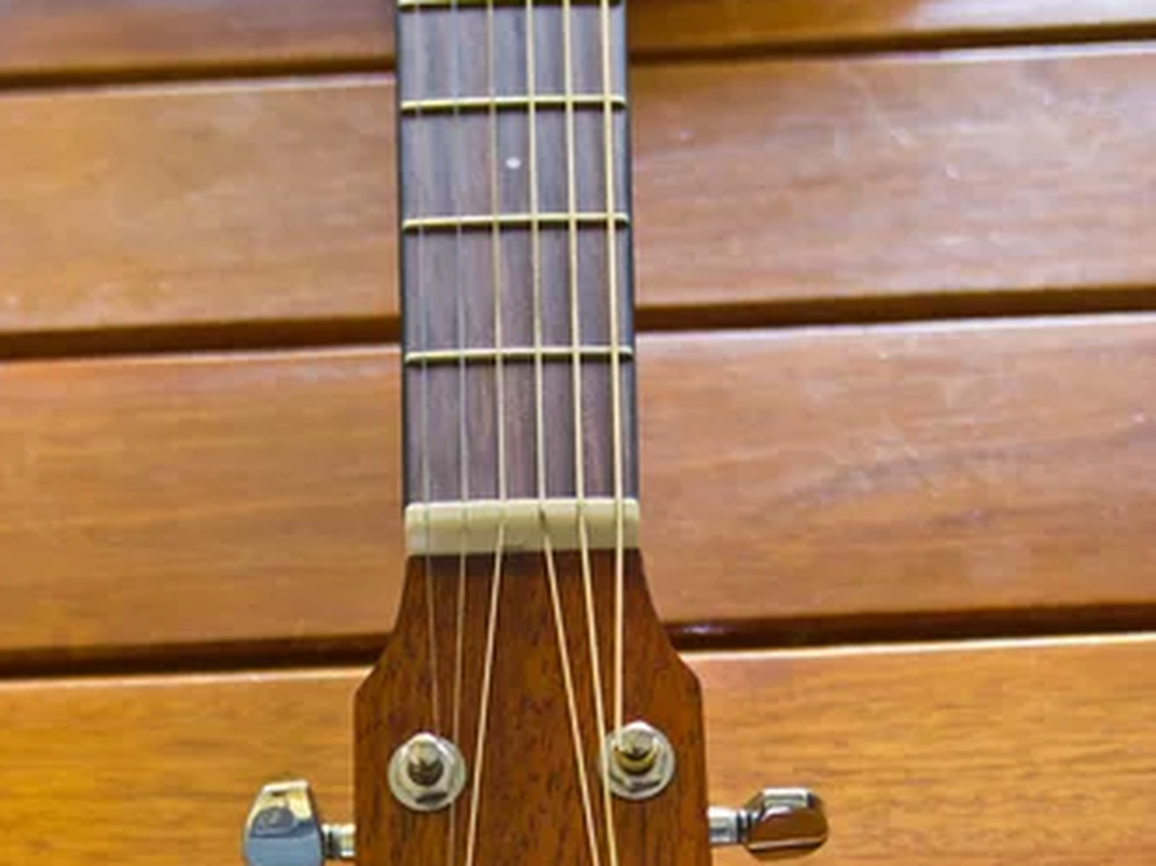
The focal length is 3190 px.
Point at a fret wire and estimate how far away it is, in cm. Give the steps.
Location: (522, 221)
Endpoints: (403, 225), (626, 218)
Size in pixels = sqrt((626 - 403)**2 + (225 - 218)**2) = 223 px
Real size ~ 4.4 cm
Depth = focal length * real size / size in pixels = 3190 * 4.4 / 223 = 62.9 cm
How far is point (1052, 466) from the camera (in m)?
0.704
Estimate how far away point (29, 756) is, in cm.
68.9
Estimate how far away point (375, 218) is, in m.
0.722
